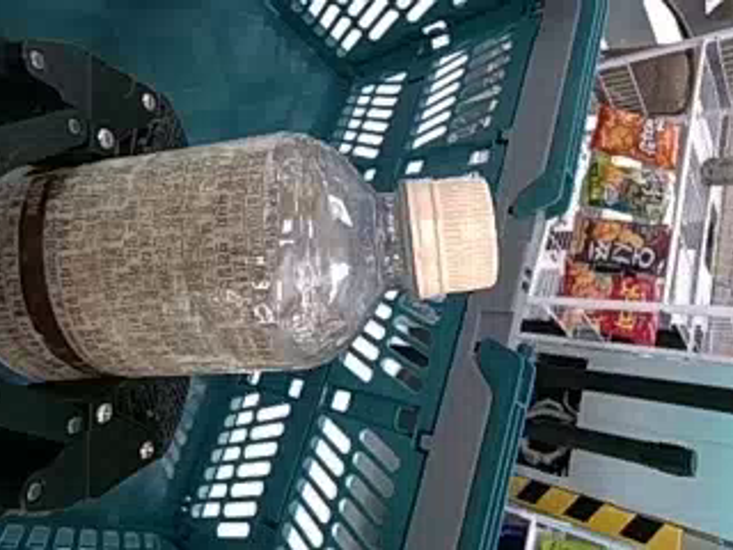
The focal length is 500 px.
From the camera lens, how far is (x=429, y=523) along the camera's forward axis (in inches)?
9.30

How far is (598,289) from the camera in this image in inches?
46.42

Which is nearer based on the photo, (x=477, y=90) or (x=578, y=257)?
(x=477, y=90)

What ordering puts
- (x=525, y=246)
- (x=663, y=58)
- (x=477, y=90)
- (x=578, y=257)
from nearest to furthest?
(x=525, y=246) → (x=477, y=90) → (x=578, y=257) → (x=663, y=58)

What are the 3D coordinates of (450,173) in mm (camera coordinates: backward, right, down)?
(-338, 57, -69)

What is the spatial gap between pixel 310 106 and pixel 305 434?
0.291m

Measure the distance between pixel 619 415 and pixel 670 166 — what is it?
92.6cm

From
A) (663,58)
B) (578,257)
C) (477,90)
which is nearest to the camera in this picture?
(477,90)

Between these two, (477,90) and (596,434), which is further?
(596,434)

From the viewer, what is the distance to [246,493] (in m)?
0.337

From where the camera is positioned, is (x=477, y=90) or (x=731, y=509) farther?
(x=731, y=509)

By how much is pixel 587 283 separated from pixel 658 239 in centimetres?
19.0

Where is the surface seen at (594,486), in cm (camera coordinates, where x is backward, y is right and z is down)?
(-176.1, 81.7, 76.0)

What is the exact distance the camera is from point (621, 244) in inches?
46.76

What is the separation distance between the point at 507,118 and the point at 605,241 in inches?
39.98

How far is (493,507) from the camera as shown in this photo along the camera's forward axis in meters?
0.224

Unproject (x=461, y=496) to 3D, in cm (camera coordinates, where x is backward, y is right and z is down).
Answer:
(-23.1, 4.4, 10.3)

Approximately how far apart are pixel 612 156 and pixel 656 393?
646mm

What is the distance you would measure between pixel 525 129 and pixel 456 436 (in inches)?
7.28

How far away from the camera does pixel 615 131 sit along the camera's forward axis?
52.81 inches

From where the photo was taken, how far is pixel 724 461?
1533 millimetres

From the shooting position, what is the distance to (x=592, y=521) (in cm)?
167.8

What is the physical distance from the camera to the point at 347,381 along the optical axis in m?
0.323
